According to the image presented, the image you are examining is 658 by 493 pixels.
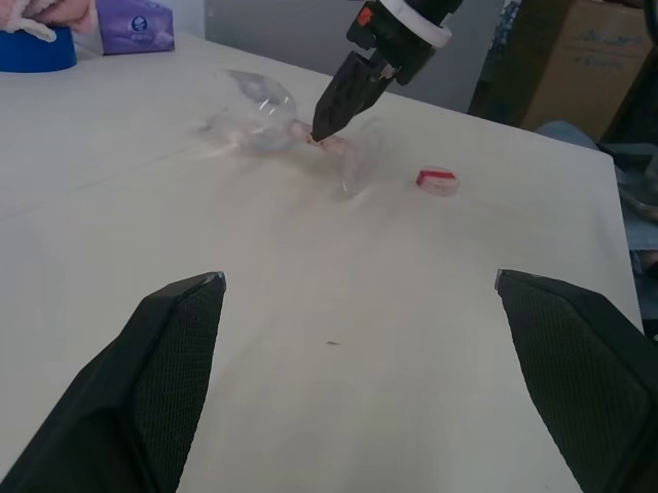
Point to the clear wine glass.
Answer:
[270, 106]

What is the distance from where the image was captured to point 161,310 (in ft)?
0.24

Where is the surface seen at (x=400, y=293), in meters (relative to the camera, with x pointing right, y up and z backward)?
(0.047, -0.029, -0.264)

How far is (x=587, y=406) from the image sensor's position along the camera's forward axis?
6.8 cm

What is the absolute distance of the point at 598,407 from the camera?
0.07m

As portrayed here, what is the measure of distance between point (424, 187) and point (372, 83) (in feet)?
0.38

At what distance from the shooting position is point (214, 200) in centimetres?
32.0

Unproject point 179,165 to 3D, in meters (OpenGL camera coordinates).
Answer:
(-0.132, 0.073, -0.358)

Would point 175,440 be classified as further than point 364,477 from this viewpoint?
No

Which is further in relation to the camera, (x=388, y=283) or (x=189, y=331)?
(x=388, y=283)

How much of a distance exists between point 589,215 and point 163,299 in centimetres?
44.2

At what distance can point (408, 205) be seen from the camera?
36.0 cm

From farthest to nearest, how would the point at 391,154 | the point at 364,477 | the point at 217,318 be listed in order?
the point at 391,154, the point at 364,477, the point at 217,318

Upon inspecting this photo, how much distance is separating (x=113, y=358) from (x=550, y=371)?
7.9cm

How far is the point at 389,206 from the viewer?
35.3 centimetres

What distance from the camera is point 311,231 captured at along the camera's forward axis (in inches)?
12.02

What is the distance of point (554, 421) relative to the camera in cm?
7.7

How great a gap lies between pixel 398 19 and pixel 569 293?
25.6 centimetres
